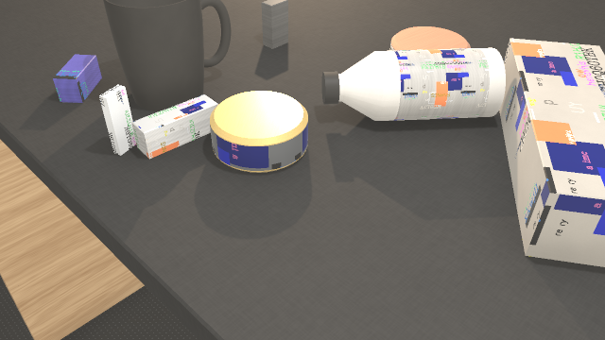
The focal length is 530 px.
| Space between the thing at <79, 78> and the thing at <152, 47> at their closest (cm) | 4.1 centimetres |
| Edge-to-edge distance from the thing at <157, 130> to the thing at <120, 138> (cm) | 0.4 centimetres |
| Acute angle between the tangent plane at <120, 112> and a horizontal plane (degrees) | 90 degrees |
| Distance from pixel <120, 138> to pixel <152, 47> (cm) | 8.7 centimetres |
